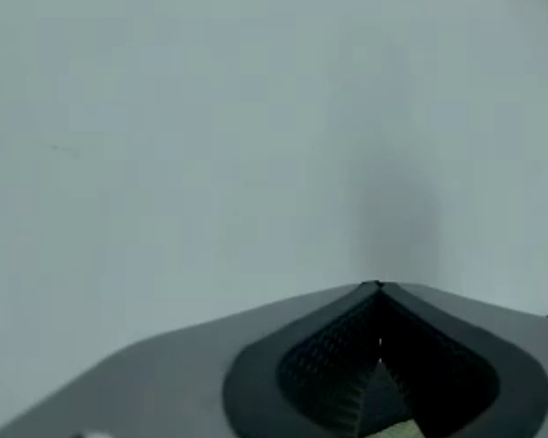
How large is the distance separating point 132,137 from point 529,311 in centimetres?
123.6

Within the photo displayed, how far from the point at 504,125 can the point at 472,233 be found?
34.0cm

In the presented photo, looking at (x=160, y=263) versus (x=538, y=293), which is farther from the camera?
(x=538, y=293)

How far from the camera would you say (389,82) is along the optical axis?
1.559ft

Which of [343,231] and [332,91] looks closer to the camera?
[332,91]

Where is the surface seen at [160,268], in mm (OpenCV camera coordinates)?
(-195, 87, 489)

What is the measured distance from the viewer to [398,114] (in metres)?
0.491

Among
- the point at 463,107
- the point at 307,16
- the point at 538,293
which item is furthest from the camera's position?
the point at 538,293

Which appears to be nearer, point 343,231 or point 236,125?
point 236,125

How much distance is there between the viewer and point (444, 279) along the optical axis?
1.912 ft

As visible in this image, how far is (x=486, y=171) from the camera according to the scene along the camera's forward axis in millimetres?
547

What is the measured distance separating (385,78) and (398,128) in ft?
0.370

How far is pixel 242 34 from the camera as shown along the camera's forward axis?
430 mm

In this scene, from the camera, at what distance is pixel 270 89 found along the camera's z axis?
1.496 feet

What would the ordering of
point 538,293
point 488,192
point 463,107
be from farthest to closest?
point 538,293 > point 488,192 > point 463,107

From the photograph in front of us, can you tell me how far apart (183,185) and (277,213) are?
0.166 meters

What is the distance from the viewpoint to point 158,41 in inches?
16.43

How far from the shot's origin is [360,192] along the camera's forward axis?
20.22 inches

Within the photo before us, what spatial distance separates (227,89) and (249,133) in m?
0.086

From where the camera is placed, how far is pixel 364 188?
51.3cm

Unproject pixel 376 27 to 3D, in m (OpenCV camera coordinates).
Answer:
(0.193, -0.408, 0.448)

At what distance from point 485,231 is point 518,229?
0.175 meters

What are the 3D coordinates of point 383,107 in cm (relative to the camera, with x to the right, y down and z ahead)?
(21.6, -22.9, 48.5)
